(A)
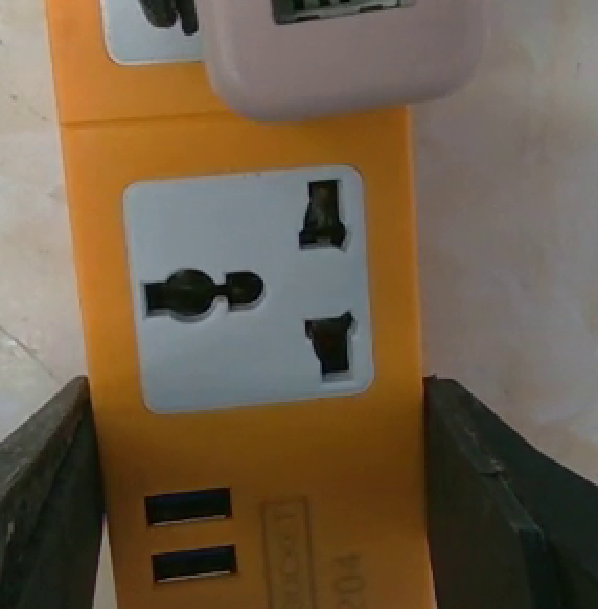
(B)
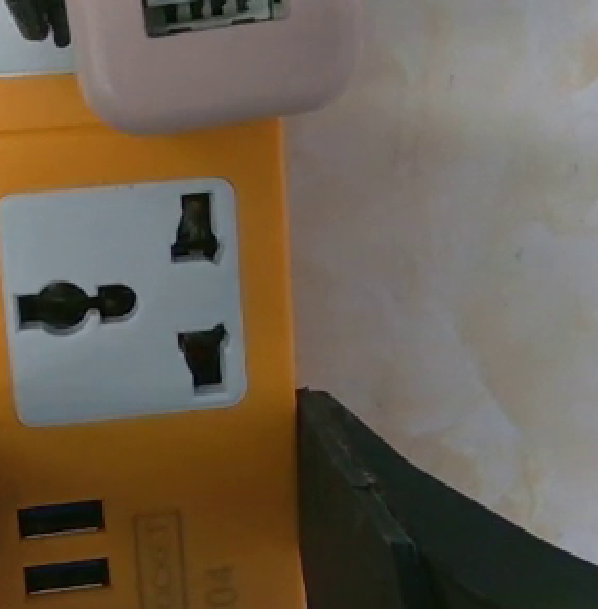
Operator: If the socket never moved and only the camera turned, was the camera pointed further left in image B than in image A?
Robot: No.
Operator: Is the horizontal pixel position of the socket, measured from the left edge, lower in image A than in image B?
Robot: No.
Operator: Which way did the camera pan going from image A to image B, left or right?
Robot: Right.
